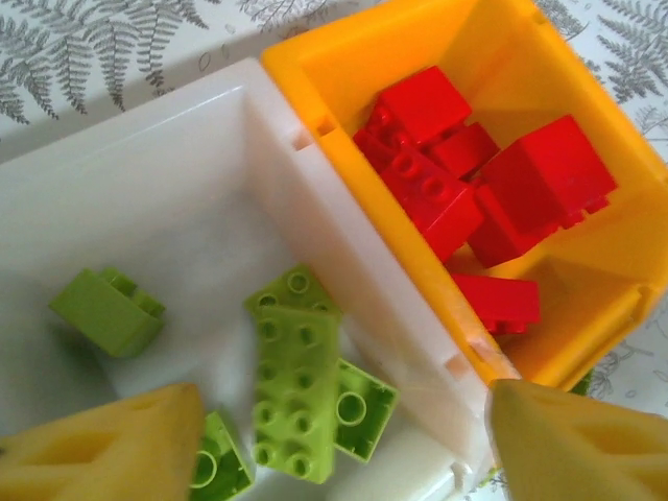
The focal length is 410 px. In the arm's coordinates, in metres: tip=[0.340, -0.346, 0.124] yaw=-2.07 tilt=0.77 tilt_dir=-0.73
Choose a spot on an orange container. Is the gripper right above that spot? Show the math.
Orange container: at (523, 64)
Where the gripper would land: (310, 391)
Error right in the image ≈ 0.091 m
Error up in the image ≈ 0.137 m
Image right, in the arm's axes = (cos(yaw), sin(yaw)) = (cos(-2.07), sin(-2.07)) = (-0.479, -0.878)
Image up, in the arm's axes = (-sin(yaw), cos(yaw)) = (0.878, -0.479)
Move = error right · image right + error up · image up = 0.091 · (-0.479, -0.878) + 0.137 · (0.878, -0.479) = (0.077, -0.146) m
New position = tip + move = (0.340, -0.346) + (0.077, -0.146) = (0.417, -0.492) m
Length of the move = √(0.077² + (-0.146)²) = 0.165 m
Lined up (within 0.02 m)? 0.165 ≥ 0.02, so no
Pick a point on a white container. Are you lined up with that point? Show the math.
White container: at (188, 199)
Where the gripper would land: (310, 391)
Error right in the image ≈ -0.053 m
Error up in the image ≈ 0.082 m
Image right, in the arm's axes = (cos(yaw), sin(yaw)) = (cos(-2.07), sin(-2.07)) = (-0.479, -0.878)
Image up, in the arm's axes = (-sin(yaw), cos(yaw)) = (0.878, -0.479)
Move = error right · image right + error up · image up = -0.053 · (-0.479, -0.878) + 0.082 · (0.878, -0.479) = (0.097, 0.007) m
New position = tip + move = (0.340, -0.346) + (0.097, 0.007) = (0.437, -0.339) m
Length of the move = √(0.097² + 0.007²) = 0.097 m
Lined up (within 0.02 m)? 0.097 ≥ 0.02, so no
